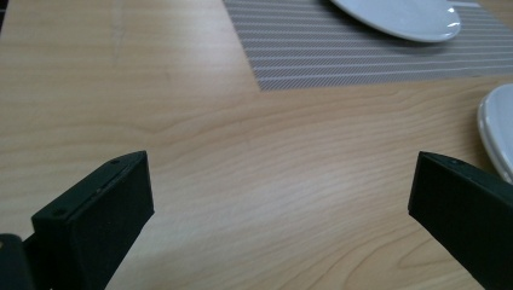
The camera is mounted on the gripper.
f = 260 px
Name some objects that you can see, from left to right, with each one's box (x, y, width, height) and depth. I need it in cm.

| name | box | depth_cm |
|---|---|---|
| gray striped placemat | [225, 0, 288, 91] | 25.2 |
| white plate | [332, 0, 129, 42] | 34.0 |
| white plate | [478, 85, 35, 99] | 23.2 |

